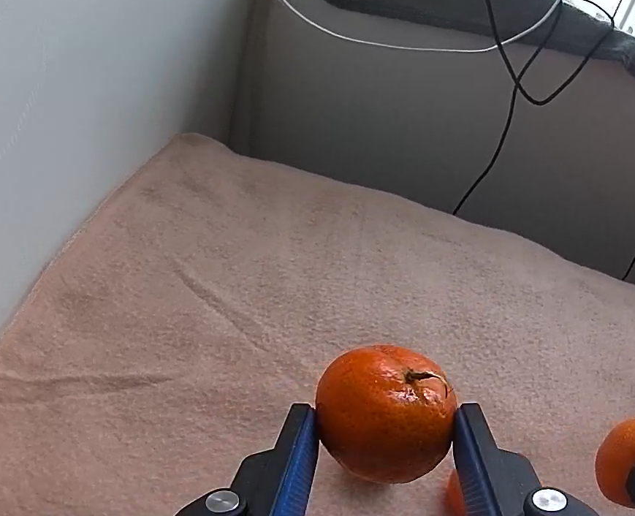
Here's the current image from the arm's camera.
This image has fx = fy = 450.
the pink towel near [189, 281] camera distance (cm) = 22.9
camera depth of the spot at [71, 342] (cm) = 18.3
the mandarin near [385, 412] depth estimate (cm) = 10.3
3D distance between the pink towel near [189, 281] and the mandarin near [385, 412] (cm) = 15.3
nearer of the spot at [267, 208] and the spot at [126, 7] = spot at [126, 7]
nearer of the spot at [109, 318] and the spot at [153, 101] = spot at [109, 318]
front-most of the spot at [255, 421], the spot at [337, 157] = spot at [255, 421]
